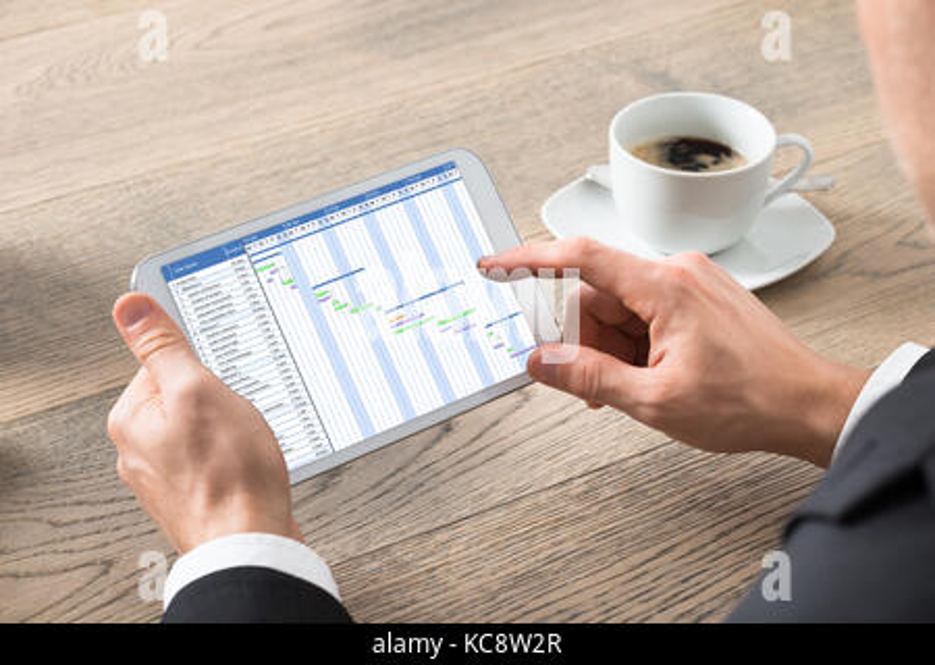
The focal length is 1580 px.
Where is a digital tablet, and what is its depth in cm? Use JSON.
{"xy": [360, 308], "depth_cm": 83.7}
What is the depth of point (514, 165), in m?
0.995
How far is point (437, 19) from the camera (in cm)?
110.5
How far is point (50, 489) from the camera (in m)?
0.824
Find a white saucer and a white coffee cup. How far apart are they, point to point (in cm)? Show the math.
White saucer: at (740, 260), depth ~ 92.9 cm
White coffee cup: at (688, 192), depth ~ 88.7 cm
Offset across the image ~ 5.2 cm
Depth offset = 92.9 - 88.7 = 4.2 cm
Total distance = sqrt(offset across the image**2 + depth offset**2) = sqrt(5.2**2 + 4.2**2) = 6.7 cm
